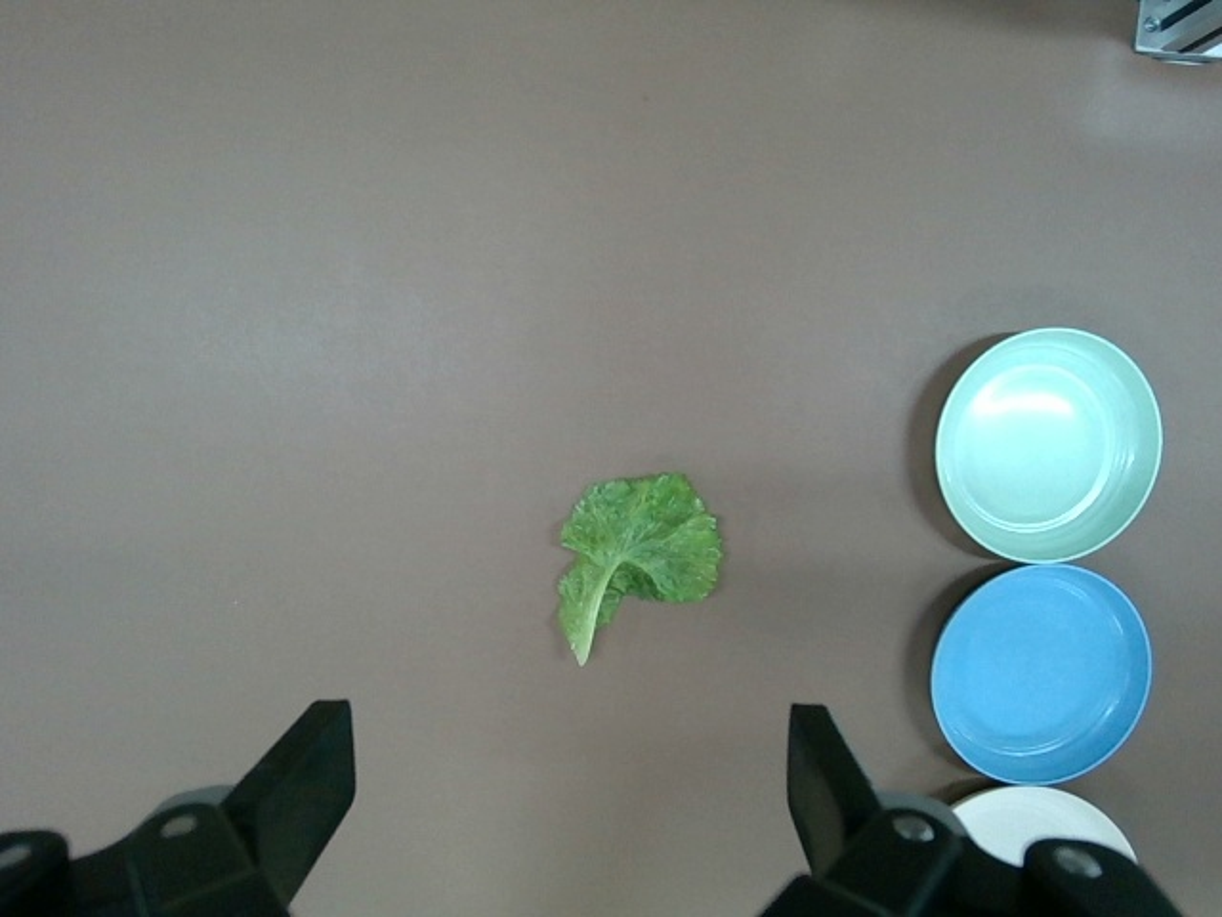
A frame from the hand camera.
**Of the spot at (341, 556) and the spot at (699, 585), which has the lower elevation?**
spot at (341, 556)

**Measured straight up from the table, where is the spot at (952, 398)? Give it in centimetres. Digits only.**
2.4

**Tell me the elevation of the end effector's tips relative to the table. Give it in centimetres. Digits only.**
46.0

